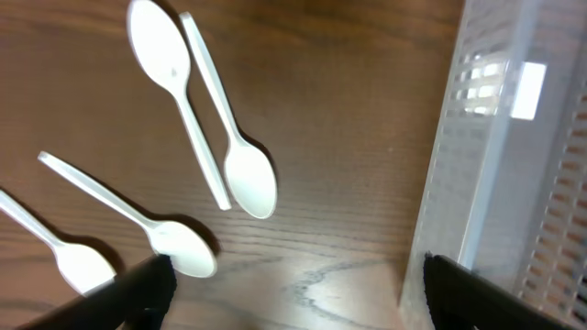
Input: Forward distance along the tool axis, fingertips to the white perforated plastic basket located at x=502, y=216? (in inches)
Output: 5.8 inches
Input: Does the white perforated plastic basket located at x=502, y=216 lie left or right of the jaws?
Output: Right
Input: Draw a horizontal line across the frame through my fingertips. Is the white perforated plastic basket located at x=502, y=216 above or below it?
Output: Above
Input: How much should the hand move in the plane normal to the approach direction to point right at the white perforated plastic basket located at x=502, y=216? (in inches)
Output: 7.3 inches to the right, 3.4 inches down
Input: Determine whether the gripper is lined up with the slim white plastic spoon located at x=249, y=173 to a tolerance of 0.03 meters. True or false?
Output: False
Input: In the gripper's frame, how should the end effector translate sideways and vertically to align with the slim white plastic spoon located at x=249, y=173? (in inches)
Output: 1.4 inches to the left, 1.6 inches down
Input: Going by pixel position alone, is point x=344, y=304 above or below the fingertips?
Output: Below
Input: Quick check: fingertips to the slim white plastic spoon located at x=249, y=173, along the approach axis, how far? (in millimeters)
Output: 143 millimeters
